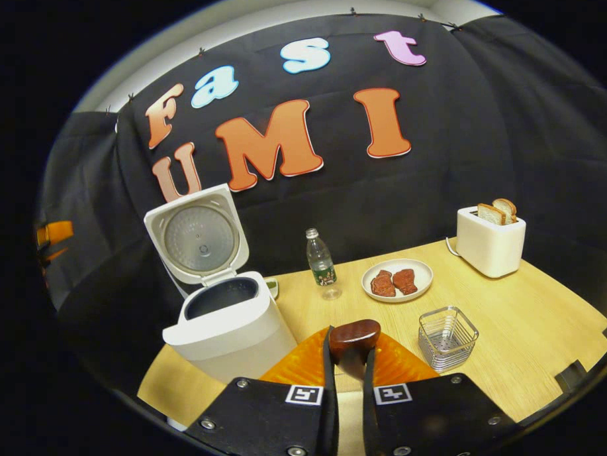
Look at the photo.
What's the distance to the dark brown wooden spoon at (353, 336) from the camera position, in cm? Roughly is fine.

About 9 cm

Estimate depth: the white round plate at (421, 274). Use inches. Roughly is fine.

About 20 in

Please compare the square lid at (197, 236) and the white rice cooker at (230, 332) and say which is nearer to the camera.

The white rice cooker

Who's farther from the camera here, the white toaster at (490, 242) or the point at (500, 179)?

The point at (500, 179)

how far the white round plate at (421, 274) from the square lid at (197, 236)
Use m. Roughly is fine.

About 0.60 m

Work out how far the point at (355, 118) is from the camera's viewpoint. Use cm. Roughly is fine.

About 62 cm

